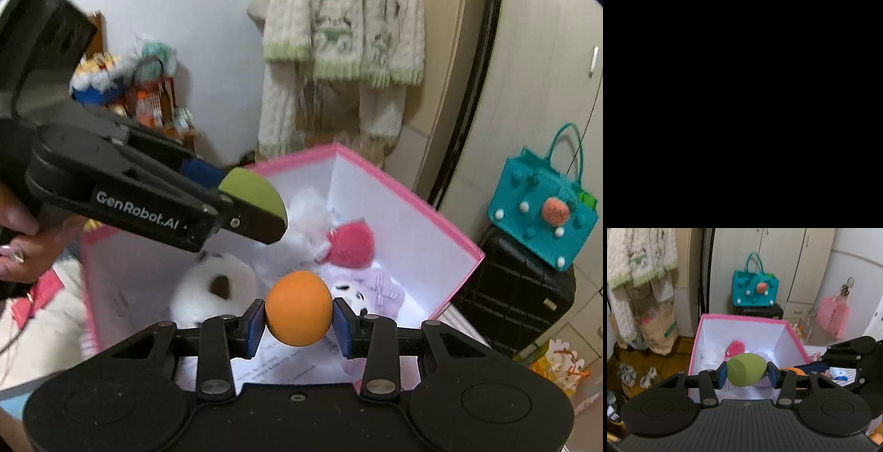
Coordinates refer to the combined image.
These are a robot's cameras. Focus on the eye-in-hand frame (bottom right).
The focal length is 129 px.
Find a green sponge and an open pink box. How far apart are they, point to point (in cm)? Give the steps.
Green sponge: at (746, 369), depth ≈ 12.5 cm
Open pink box: at (745, 318), depth ≈ 28.9 cm
Gap in the image plane ≈ 7.2 cm
Depth gap = 28.9 - 12.5 = 16.4 cm
Distance = sqrt(gap in the image plane^2 + depth gap^2) = sqrt(7.2^2 + 16.4^2) = 17.9 cm
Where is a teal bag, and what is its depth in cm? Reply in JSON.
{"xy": [755, 290], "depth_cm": 78.7}
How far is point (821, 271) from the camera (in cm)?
97.4
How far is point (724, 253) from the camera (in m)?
0.750
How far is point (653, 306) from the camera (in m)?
0.805
